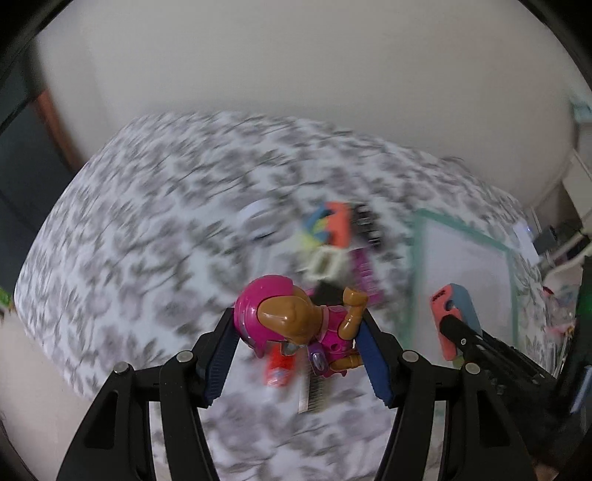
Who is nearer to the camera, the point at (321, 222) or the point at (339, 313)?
The point at (339, 313)
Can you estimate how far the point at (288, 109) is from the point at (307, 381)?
~57.1 centimetres
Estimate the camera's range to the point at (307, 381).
~23.1 centimetres
